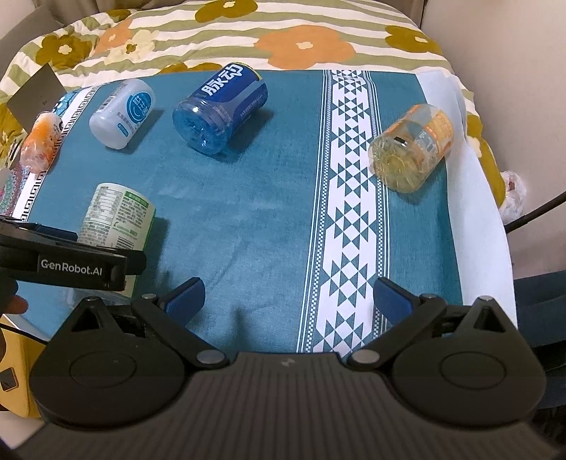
Q: What is the true 3D distance from pixel (230, 188) to pixel (386, 53)? Give it in centimeters.
A: 68.1 cm
Q: Estimate the true distance between pixel (403, 82) and pixel (155, 55). Give it in centimeters.
A: 81.5 cm
Q: How far is pixel (459, 156) away from pixel (149, 212)? Give it in centimeters.
A: 27.7 cm
Q: Tell me how far into the scene pixel (155, 55) sits, measured from the camera. Give it in centimeters.
A: 70.1 cm
